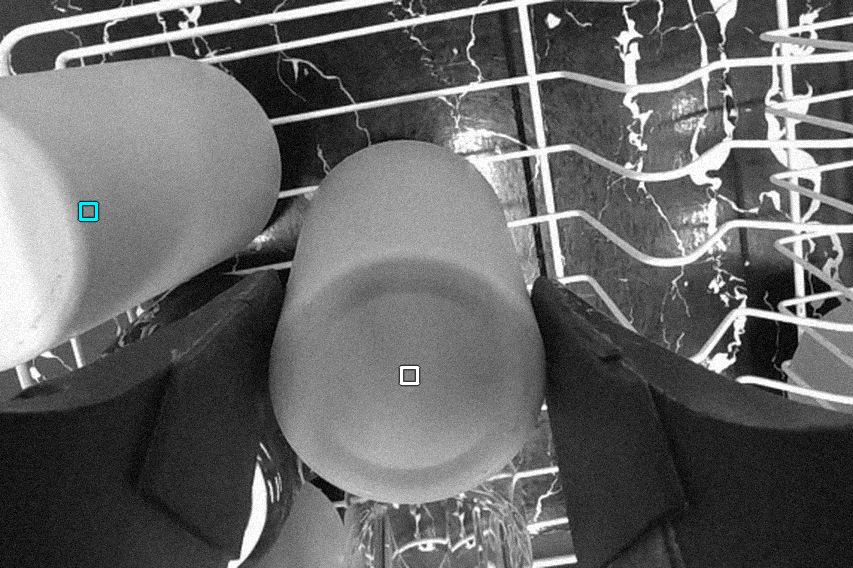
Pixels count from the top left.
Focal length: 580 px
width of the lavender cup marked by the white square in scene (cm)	5.3
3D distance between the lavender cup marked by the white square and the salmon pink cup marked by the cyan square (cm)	7.4
